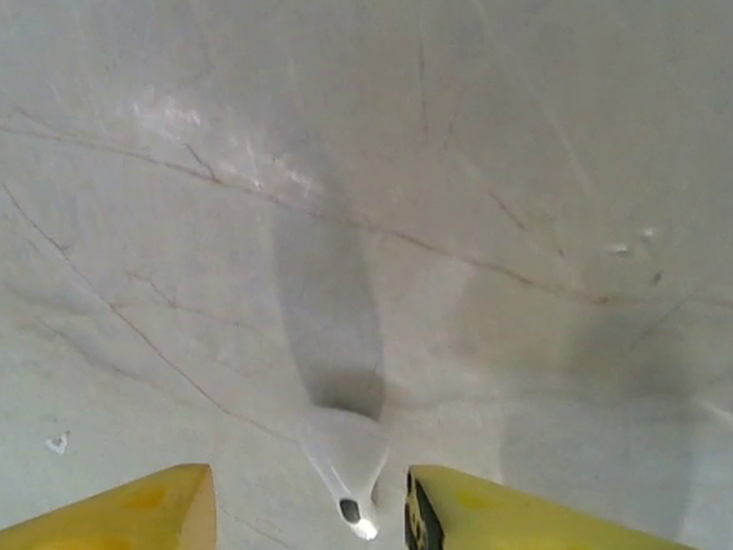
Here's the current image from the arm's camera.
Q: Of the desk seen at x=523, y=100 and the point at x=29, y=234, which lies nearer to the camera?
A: desk seen at x=523, y=100
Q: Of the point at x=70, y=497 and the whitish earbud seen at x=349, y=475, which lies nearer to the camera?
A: whitish earbud seen at x=349, y=475
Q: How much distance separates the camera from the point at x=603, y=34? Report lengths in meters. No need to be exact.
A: 0.08
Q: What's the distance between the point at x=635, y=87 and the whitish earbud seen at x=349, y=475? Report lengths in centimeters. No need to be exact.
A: 8
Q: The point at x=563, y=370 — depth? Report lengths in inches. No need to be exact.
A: 4
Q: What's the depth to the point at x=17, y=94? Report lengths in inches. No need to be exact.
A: 4
